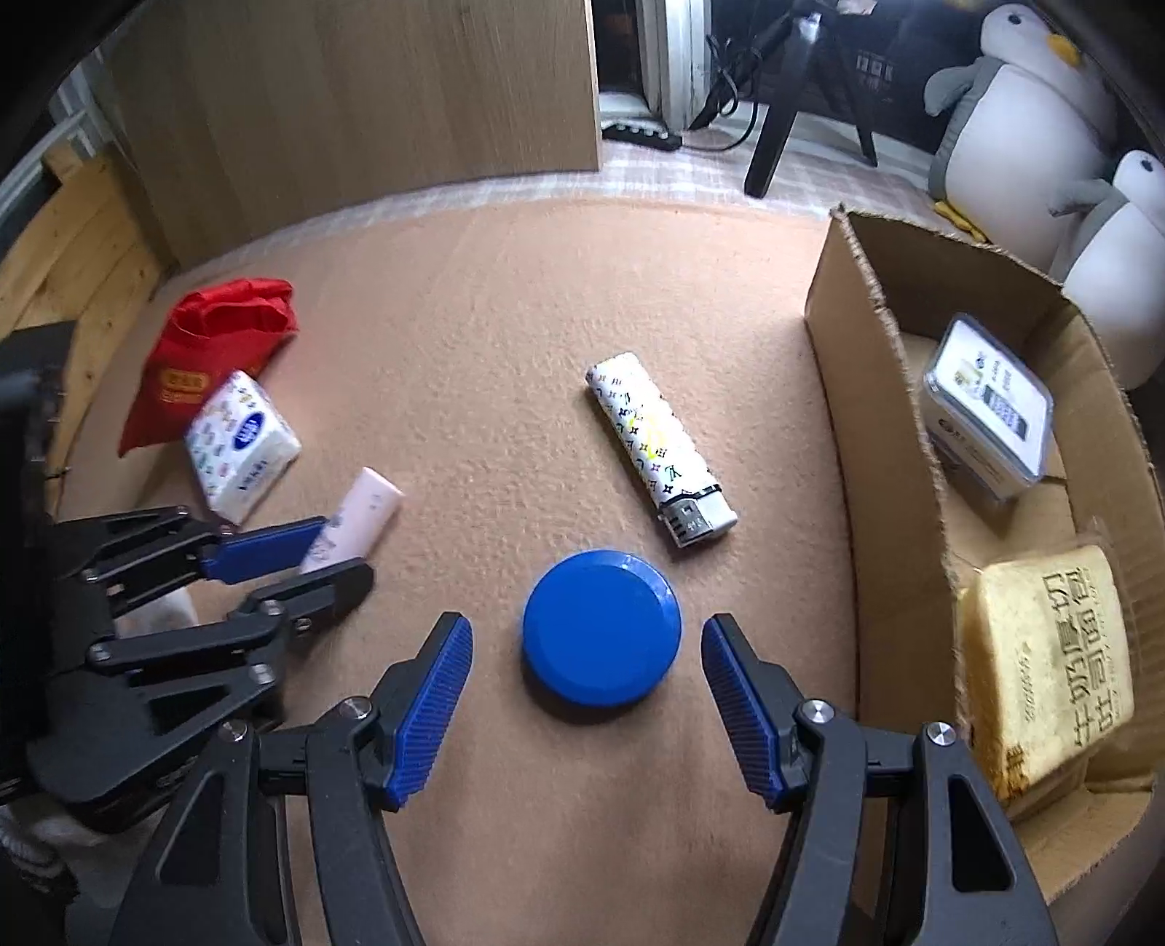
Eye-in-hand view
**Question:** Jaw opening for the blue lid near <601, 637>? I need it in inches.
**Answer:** about 2.0 in

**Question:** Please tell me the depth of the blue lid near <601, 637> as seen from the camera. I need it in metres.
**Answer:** about 0.133 m

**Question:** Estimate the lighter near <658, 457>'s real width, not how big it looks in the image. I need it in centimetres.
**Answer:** about 2.4 cm

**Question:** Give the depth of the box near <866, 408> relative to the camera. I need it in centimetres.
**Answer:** about 12.9 cm

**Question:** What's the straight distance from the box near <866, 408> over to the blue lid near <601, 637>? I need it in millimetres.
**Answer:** about 116 mm

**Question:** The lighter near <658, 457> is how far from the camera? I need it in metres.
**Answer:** about 0.158 m

